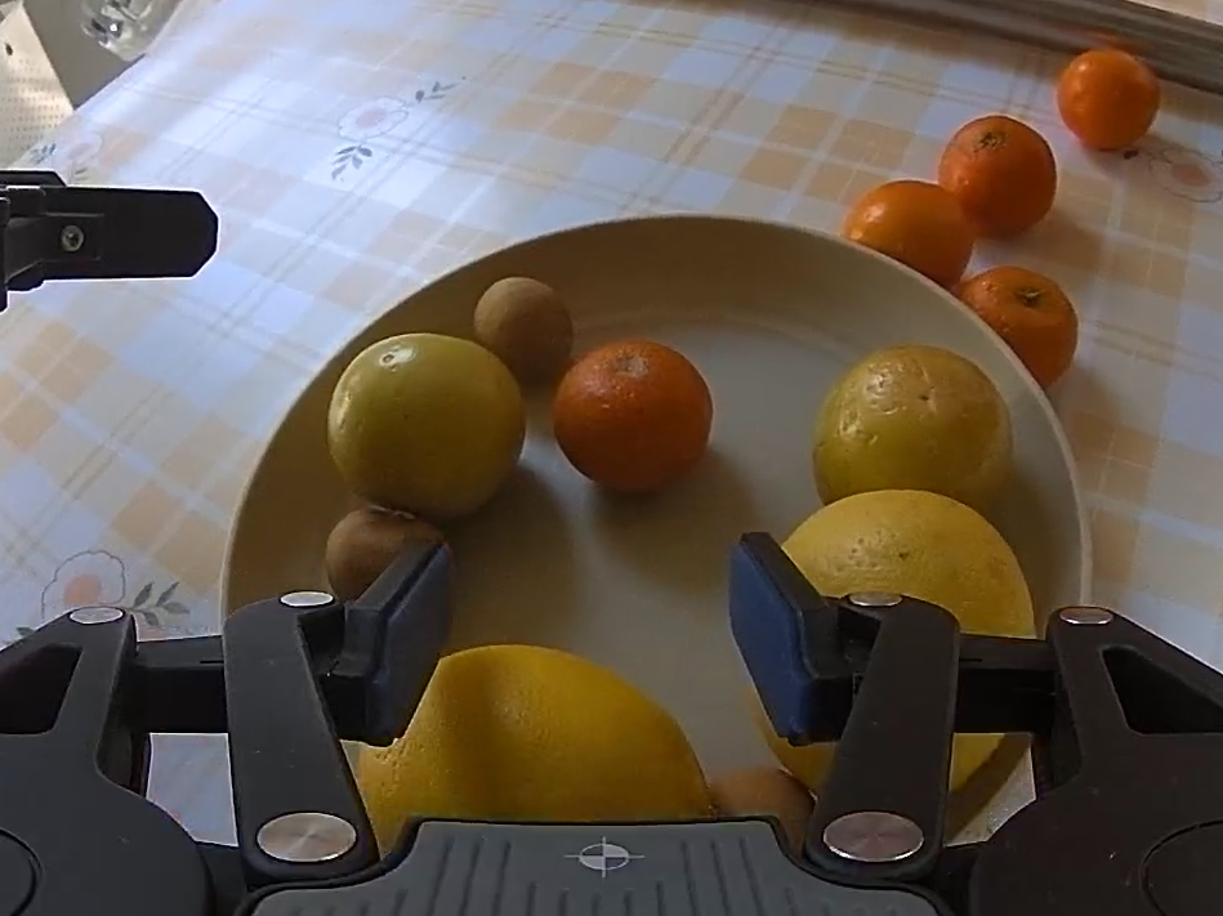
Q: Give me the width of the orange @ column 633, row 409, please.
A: 3.7 centimeters
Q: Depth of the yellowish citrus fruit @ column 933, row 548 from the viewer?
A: 15.6 centimeters
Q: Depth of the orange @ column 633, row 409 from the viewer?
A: 22.0 centimeters
